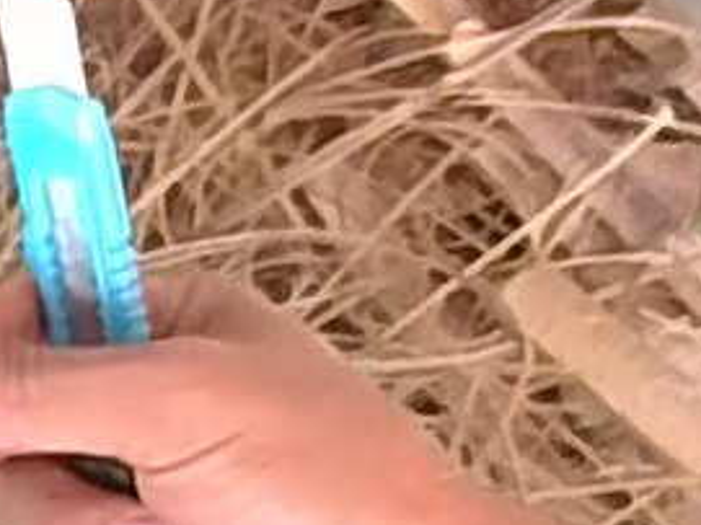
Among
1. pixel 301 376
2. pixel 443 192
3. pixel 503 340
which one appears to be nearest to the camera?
pixel 301 376

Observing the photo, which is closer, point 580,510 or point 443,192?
point 580,510

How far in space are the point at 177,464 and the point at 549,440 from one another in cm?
50.4

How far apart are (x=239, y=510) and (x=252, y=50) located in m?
0.623

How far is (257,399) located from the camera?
35.0 centimetres

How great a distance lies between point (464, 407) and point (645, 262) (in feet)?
0.490

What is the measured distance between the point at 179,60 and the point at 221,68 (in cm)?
2.9

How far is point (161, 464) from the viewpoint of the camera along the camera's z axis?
35.0cm

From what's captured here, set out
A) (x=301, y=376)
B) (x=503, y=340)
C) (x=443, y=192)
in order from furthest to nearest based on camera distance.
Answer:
(x=443, y=192), (x=503, y=340), (x=301, y=376)

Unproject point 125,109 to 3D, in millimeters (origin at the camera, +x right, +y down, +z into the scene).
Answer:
(-107, -72, 902)

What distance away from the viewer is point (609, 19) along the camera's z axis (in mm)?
988

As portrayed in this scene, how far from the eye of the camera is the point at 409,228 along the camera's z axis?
0.890 metres

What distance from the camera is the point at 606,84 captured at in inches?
38.00

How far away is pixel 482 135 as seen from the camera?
0.936 meters

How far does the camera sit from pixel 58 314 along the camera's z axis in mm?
376

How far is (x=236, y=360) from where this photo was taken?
353mm

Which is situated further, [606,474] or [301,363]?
[606,474]

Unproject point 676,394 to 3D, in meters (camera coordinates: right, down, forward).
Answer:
(0.142, 0.058, 0.833)

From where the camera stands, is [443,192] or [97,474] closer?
[97,474]

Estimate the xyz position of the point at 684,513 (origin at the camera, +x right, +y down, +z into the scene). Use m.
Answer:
(0.143, 0.108, 0.817)

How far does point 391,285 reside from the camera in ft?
2.883

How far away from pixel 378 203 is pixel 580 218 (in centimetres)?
9.6

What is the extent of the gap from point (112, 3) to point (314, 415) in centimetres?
63.8
